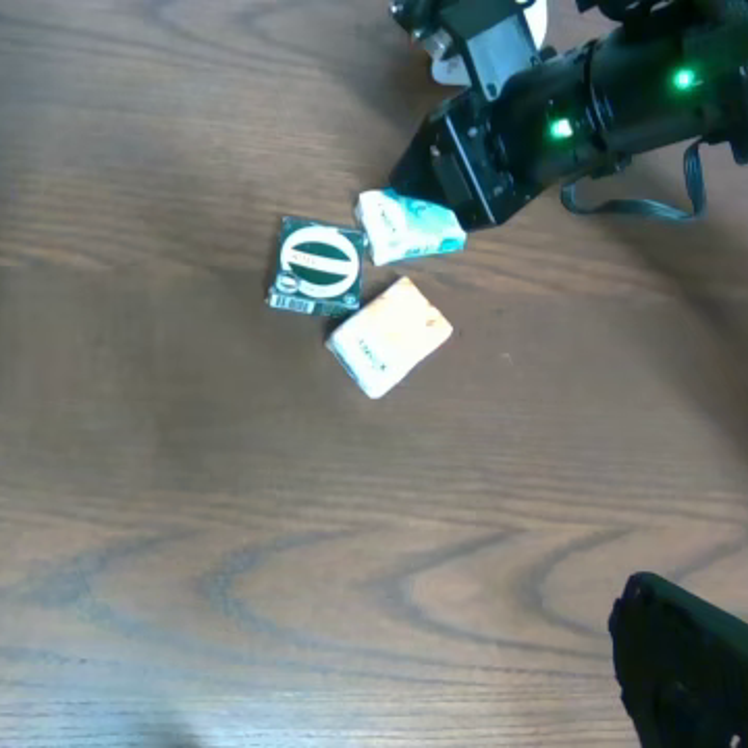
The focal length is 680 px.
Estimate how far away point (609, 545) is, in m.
0.463
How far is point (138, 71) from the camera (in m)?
0.543
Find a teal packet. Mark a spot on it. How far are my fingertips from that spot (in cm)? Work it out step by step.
Where the fingertips would meet: pixel (275, 614), depth: about 9.5 cm
Teal packet: pixel (314, 289), depth: about 47.2 cm
Ahead = object depth - fingertip depth = 47.2 - 9.5 = 37.7 cm
Right of the fingertips: about 2.3 cm
Down from the fingertips: about -9.3 cm
Straight-line distance = sqrt(ahead^2 + right^2 + down^2) = sqrt(37.7^2 + 2.3^2 + (-9.3)^2) = 38.9 cm
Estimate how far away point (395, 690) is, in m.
0.413
